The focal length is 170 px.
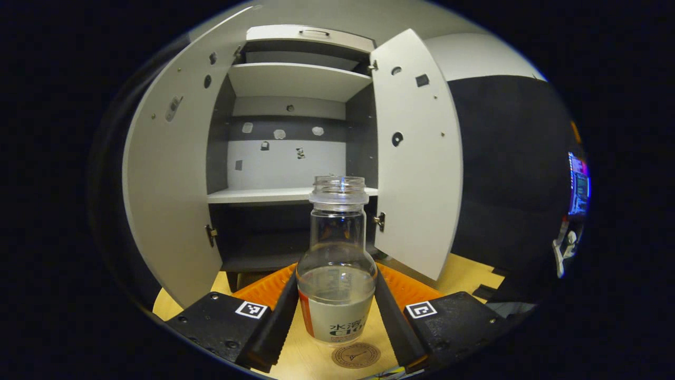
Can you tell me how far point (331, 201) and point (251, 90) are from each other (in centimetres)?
67.8

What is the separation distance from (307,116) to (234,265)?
0.647 metres

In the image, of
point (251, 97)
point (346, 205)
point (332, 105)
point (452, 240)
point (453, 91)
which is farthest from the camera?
point (453, 91)

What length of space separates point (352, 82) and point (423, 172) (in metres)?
0.457

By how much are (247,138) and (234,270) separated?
514 millimetres

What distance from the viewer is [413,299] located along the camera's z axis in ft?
0.250

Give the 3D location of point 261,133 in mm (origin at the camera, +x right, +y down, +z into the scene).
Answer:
(-287, -256, 565)

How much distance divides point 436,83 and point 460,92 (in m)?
1.073

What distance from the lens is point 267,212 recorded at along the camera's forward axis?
1.937ft

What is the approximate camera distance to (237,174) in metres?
0.553

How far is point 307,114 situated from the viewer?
0.620 m

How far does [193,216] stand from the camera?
0.229 m

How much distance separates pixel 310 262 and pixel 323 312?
0.046m

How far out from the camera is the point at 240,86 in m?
0.425

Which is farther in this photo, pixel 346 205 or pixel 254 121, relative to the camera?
pixel 254 121

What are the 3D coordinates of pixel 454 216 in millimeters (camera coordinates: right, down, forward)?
(208, 47, 241)

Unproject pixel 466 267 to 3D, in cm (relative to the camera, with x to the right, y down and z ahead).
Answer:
(50.1, 32.9, 43.8)

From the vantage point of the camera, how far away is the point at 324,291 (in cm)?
9.3

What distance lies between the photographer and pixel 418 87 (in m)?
0.274

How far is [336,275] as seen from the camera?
0.096 metres

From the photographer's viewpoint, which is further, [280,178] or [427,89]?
[280,178]

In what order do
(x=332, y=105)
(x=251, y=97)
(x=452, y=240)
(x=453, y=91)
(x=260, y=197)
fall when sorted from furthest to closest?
1. (x=453, y=91)
2. (x=332, y=105)
3. (x=251, y=97)
4. (x=260, y=197)
5. (x=452, y=240)
